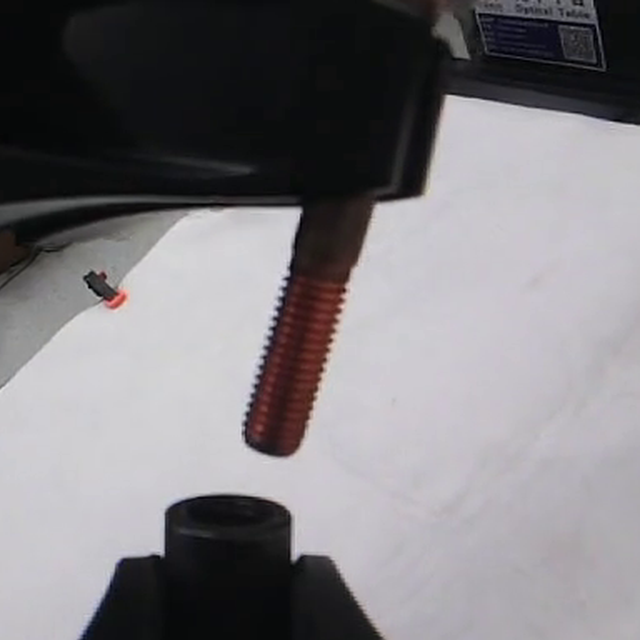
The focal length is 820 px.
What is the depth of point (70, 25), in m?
0.099
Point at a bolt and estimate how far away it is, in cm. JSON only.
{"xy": [334, 225], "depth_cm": 10.5}
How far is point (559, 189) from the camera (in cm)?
51.8
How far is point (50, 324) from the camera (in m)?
2.070
